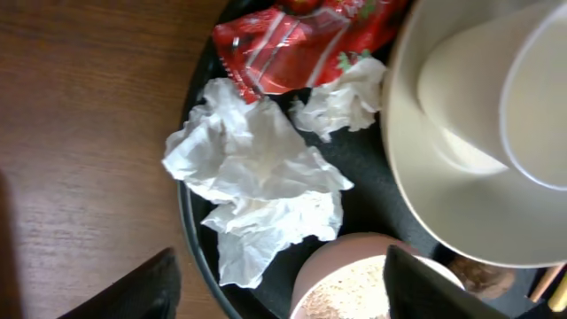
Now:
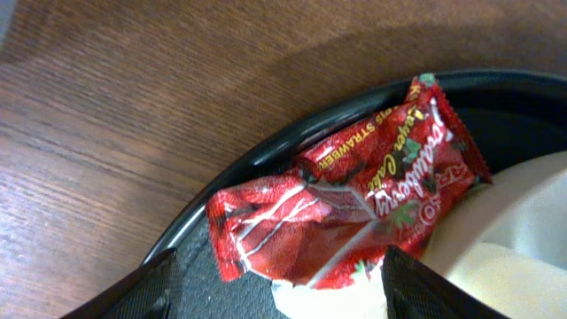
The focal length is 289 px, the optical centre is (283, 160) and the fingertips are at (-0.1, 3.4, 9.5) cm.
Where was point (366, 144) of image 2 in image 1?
out of view
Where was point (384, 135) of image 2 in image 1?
out of view
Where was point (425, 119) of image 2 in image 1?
out of view
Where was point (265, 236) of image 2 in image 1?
[267, 60]
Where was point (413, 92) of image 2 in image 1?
out of view
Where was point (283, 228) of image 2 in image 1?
[279, 52]
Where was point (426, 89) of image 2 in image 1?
out of view
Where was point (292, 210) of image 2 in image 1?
[282, 37]
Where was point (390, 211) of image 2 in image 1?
[358, 10]
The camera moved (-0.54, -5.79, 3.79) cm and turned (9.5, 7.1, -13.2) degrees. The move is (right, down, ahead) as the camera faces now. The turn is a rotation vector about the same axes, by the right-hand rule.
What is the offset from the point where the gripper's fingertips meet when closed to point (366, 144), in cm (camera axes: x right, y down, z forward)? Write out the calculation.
Same point in image 1: out of view, so can't triangulate
Estimated depth ≈ 11.9 cm
Right of the camera = (x − centre x) × depth / focal length = (366 − 283) × 11.9 / 289 = 3.4 cm
Down from the camera = (y − centre y) × depth / focal length = (144 − 160) × 11.9 / 289 = -0.7 cm
Offset = (right, down, depth) − fingertips = (3.4, -0.7, 11.9) − (-0.1, 3.4, 9.5) = (3.5, -4.1, 2.4) cm
Is that point where the fingertips would close? no
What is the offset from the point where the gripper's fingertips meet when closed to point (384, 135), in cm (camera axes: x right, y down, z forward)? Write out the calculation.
Same point in image 1: out of view, so can't triangulate
Estimated depth ≈ 11.7 cm
Right of the camera = (x − centre x) × depth / focal length = (384 − 283) × 11.7 / 289 = 4.1 cm
Down from the camera = (y − centre y) × depth / focal length = (135 − 160) × 11.7 / 289 = -1.0 cm
Offset = (right, down, depth) − fingertips = (4.1, -1.0, 11.7) − (-0.1, 3.4, 9.5) = (4.2, -4.4, 2.2) cm
Is that point where the fingertips would close? no
